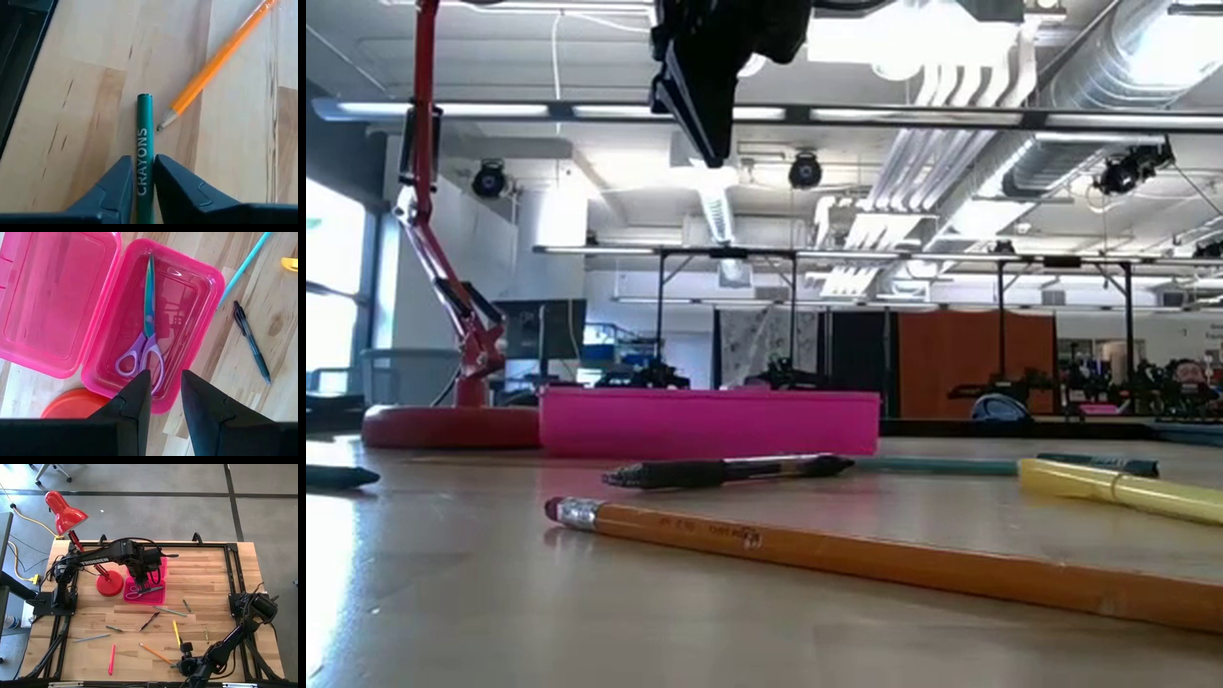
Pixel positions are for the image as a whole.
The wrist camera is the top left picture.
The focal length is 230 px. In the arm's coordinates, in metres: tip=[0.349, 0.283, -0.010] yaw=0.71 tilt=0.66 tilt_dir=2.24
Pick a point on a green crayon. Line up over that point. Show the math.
Green crayon: pixel (144, 139)
Spot straight below the gripper: (143, 163)
Gap right in the image: about -0.003 m
Gap up in the image: about 0.006 m
Image right, in the arm's axes = (cos(yaw), sin(yaw)) = (cos(0.71), sin(0.71)) = (0.758, 0.652)
Image up, in the arm's axes = (-sin(yaw), cos(yaw)) = (-0.652, 0.758)
Move = gap right * image right + gap up * image up = -0.003 * (0.758, 0.652) + 0.006 * (-0.652, 0.758) = (-0.006, 0.003) m
Target = tip + move = (0.349, 0.283) + (-0.006, 0.003) = (0.343, 0.286) m
Length of the move = sqrt((-0.006)^2 + 0.003^2) = 0.007 m
Already lined up (within 0.02 m)? 0.007 < 0.02, so yes
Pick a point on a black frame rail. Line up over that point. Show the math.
Black frame rail: pixel (14, 104)
Spot straight below the gripper: (143, 163)
Gap right in the image: about -0.057 m
Gap up in the image: about 0.023 m
Image right, in the arm's axes = (cos(yaw), sin(yaw)) = (cos(0.71), sin(0.71)) = (0.758, 0.652)
Image up, in the arm's axes = (-sin(yaw), cos(yaw)) = (-0.652, 0.758)
Move = gap right * image right + gap up * image up = -0.057 * (0.758, 0.652) + 0.023 * (-0.652, 0.758) = (-0.058, -0.020) m
Target = tip + move = (0.349, 0.283) + (-0.058, -0.020) = (0.291, 0.263) m
Length of the move = sqrt((-0.058)^2 + (-0.020)^2) = 0.061 m
Already lined up (within 0.02 m)? 0.061 >= 0.02, so no
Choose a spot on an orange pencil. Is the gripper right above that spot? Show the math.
Orange pencil: pixel (217, 58)
Spot straight below the gripper: (143, 163)
Gap right in the image: about 0.034 m
Gap up in the image: about 0.046 m
Image right, in the arm's axes = (cos(yaw), sin(yaw)) = (cos(0.71), sin(0.71)) = (0.758, 0.652)
Image up, in the arm's axes = (-sin(yaw), cos(yaw)) = (-0.652, 0.758)
Move = gap right * image right + gap up * image up = 0.034 * (0.758, 0.652) + 0.046 * (-0.652, 0.758) = (-0.004, 0.057) m
Target = tip + move = (0.349, 0.283) + (-0.004, 0.057) = (0.345, 0.340) m
Length of the move = sqrt((-0.004)^2 + 0.057^2) = 0.057 m
Lined up (within 0.02 m)? 0.057 >= 0.02, so no
